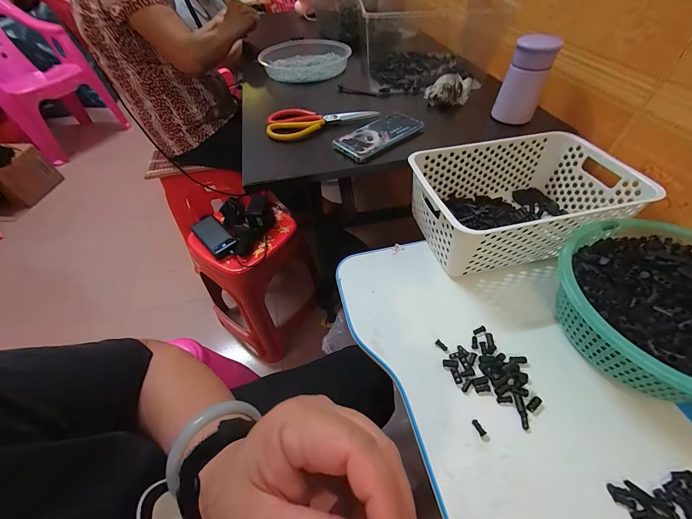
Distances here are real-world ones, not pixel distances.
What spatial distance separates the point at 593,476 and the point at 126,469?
0.414 m

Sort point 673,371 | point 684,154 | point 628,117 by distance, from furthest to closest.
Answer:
point 628,117
point 684,154
point 673,371

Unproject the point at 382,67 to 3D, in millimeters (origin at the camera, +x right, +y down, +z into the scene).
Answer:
(92, -484, 734)

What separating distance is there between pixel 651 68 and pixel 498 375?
49.7cm

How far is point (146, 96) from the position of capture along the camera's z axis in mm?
854

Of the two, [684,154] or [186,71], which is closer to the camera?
[684,154]

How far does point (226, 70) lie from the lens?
1.432 m

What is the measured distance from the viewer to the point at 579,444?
1.009ft

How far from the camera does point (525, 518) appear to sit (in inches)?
10.67

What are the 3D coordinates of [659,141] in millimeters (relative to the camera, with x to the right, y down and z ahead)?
(463, -174, 430)

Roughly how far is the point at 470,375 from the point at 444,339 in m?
0.051

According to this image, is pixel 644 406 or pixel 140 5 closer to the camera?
pixel 644 406

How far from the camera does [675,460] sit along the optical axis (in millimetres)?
294

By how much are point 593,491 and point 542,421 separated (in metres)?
0.064

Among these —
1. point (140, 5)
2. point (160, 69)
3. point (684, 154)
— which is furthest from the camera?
point (160, 69)

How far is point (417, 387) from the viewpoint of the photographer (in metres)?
0.354

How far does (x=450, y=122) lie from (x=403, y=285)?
43.0cm

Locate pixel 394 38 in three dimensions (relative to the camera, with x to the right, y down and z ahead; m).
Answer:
(0.142, -0.647, 0.851)

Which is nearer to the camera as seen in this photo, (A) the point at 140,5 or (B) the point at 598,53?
(B) the point at 598,53

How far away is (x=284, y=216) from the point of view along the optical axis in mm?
894

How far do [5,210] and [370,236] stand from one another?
8.374 ft

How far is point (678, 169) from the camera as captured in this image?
0.416 m

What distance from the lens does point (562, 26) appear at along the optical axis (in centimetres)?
53.8
